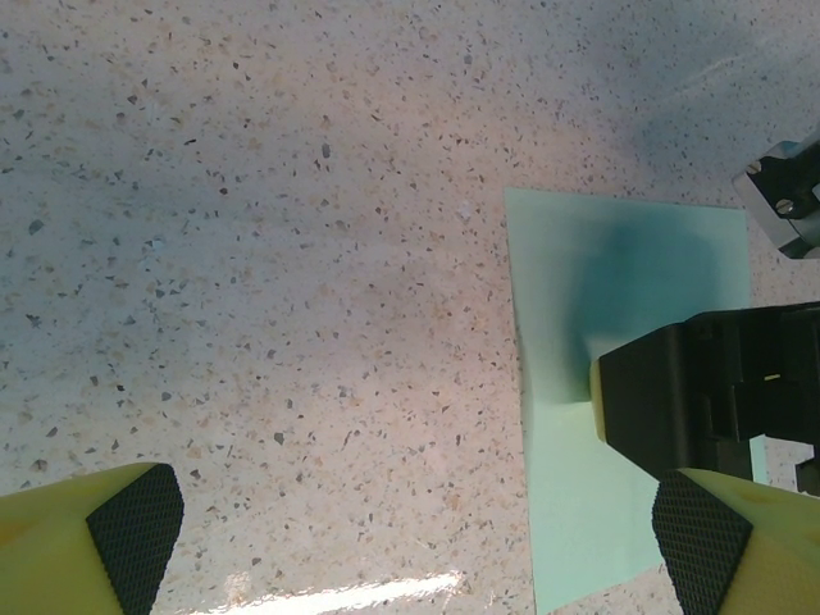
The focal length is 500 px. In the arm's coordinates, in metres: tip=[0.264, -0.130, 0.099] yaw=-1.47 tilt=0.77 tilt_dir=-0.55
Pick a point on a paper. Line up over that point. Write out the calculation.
Paper: at (607, 269)
Spot straight below the gripper: (287, 432)
Offset right in the picture ≈ 0.162 m
Offset up in the picture ≈ 0.071 m
Picture right, in the arm's axes = (cos(yaw), sin(yaw)) = (cos(-1.47), sin(-1.47)) = (0.101, -0.995)
Picture up, in the arm's axes = (-sin(yaw), cos(yaw)) = (0.995, 0.101)
Move = offset right * picture right + offset up * picture up = 0.162 * (0.101, -0.995) + 0.071 * (0.995, 0.101) = (0.087, -0.154) m
New position = tip + move = (0.264, -0.130) + (0.087, -0.154) = (0.351, -0.284) m
Length of the move = sqrt(0.087^2 + (-0.154)^2) = 0.177 m
Lined up before the move (within 0.02 m)? 0.177 >= 0.02, so no
